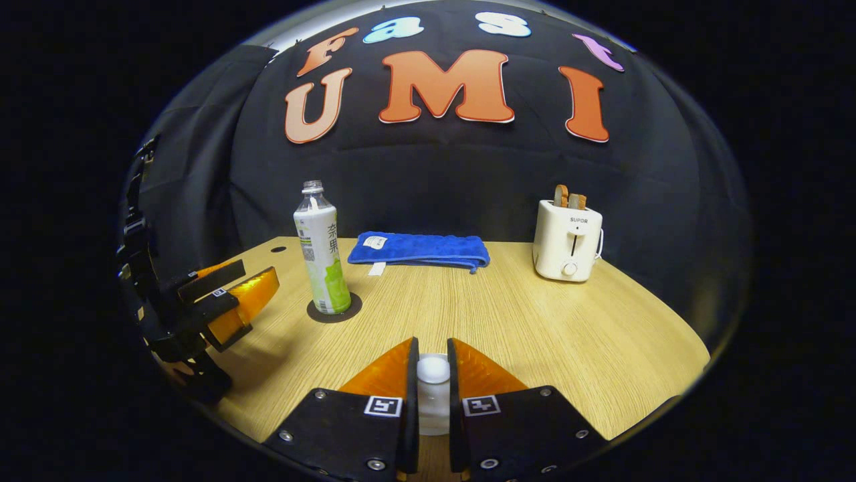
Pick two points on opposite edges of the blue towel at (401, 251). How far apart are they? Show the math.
True span ≈ 36.5 cm
Edges: (353, 249), (488, 255)
Span in pixels = √((488 − 353)² + (255 − 249)²) = 135 px
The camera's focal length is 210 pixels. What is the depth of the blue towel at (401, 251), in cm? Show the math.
Distance from the camera = focal length × true span / span in pixels = 210 × 36.5 / 135 = 56.8 cm
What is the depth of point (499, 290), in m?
0.391
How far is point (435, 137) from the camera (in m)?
0.538
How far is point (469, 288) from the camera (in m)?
0.405
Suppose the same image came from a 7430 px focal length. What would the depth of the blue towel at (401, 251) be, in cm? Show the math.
Distance from the camera = focal length × true span / span in pixels = 7430 × 36.5 / 135 = 2008.9 cm
